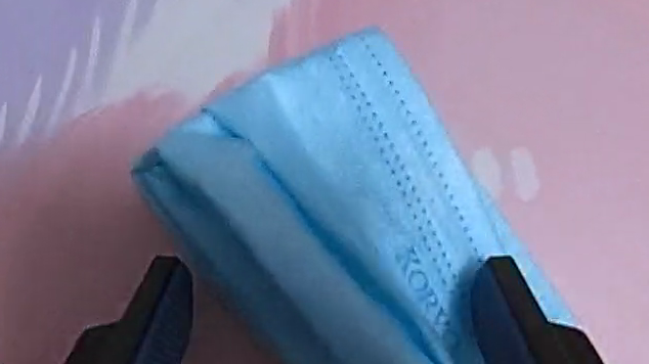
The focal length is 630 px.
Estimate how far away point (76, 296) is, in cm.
12.5
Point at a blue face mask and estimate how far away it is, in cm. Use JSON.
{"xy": [320, 194], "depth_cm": 11.0}
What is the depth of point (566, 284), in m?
0.125
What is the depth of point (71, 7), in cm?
15.2
